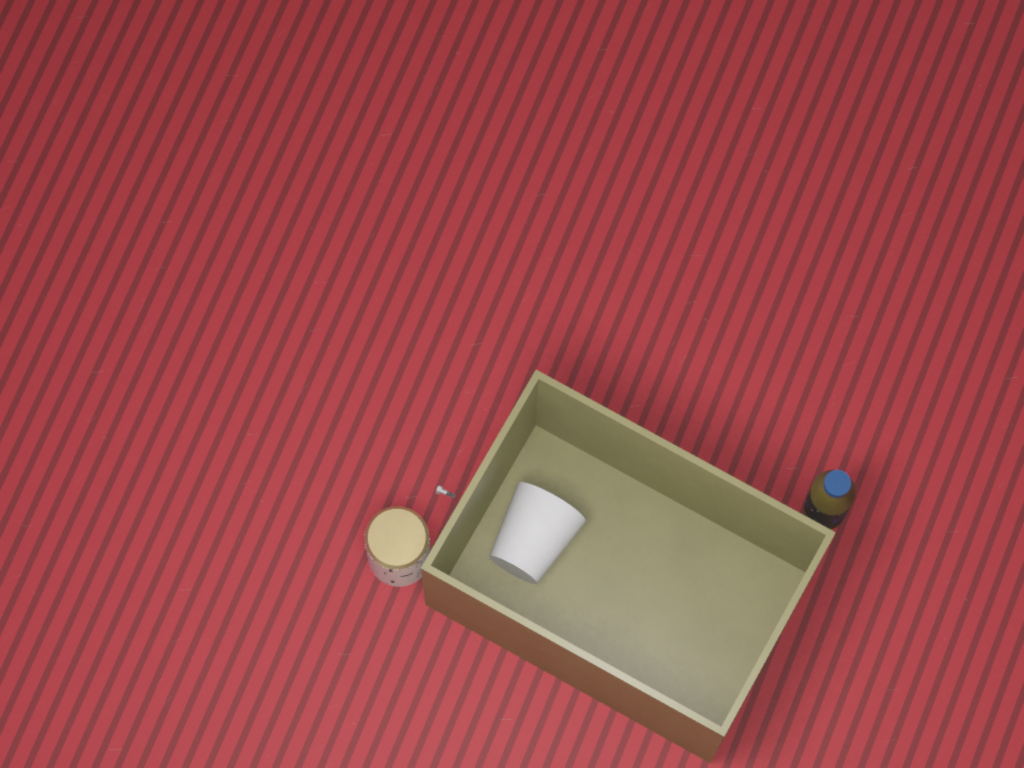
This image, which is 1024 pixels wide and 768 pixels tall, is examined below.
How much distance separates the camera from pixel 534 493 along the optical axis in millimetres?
3551

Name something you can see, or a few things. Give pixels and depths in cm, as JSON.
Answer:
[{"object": "bottle", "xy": [830, 498], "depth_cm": 351.8}, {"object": "can", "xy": [397, 545], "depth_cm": 351.3}]

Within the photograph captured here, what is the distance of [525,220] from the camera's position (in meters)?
3.728

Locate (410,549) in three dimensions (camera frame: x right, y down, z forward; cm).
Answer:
(-11.6, 18.9, 351.2)

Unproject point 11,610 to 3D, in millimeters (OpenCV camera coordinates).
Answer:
(-586, 265, 3603)

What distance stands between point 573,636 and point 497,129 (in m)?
0.633

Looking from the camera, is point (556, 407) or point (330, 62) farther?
point (330, 62)

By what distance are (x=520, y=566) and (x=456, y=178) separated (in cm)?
50.8

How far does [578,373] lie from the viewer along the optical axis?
3.680m

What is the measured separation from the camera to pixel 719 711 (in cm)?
357.5

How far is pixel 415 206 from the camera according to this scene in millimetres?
3732

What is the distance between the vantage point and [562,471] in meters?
3.646

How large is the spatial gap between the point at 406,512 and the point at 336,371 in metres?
0.242

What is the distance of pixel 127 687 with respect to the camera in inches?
140.97

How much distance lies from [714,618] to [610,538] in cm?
15.4

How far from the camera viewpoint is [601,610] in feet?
11.825

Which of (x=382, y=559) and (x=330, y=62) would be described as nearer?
(x=382, y=559)
